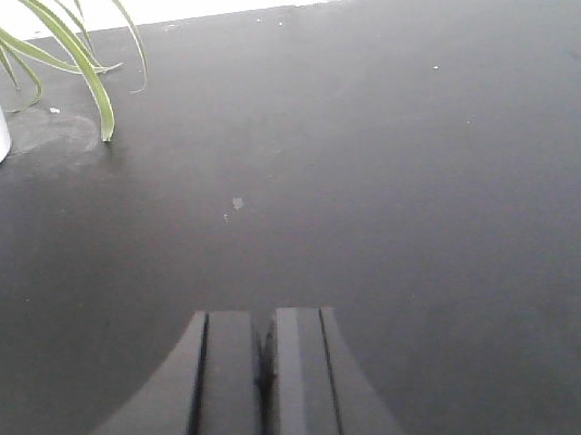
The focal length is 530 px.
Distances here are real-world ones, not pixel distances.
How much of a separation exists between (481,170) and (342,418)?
0.34 m

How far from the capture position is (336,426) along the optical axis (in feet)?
0.27

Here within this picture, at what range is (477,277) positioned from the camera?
31.2 cm

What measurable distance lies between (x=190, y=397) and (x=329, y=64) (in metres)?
0.54

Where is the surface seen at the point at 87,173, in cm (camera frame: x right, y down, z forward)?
(-17.4, -3.8, 45.2)

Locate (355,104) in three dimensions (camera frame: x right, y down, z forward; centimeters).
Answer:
(6.0, -10.5, 49.8)

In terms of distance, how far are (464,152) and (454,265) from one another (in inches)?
4.99

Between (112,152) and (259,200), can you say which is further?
(112,152)

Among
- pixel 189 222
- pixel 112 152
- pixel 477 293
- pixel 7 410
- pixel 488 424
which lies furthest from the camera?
pixel 112 152

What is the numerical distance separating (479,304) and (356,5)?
544mm

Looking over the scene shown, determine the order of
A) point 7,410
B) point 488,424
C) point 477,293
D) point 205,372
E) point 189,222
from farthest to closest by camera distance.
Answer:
1. point 189,222
2. point 477,293
3. point 7,410
4. point 488,424
5. point 205,372

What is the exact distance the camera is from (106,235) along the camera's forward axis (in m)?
0.38

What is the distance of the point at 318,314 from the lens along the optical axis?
11.4 cm

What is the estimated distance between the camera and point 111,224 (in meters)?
0.39

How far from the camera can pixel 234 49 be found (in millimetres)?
653

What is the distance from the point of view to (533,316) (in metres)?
0.29

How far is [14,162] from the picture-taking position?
0.48 meters

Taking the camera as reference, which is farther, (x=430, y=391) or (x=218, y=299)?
(x=218, y=299)

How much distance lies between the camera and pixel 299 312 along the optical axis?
0.11 meters

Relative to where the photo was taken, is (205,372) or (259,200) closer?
(205,372)

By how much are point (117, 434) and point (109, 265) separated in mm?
294

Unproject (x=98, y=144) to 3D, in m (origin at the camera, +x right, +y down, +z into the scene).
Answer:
(-0.180, -0.068, 0.493)

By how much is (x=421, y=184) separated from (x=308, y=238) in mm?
95
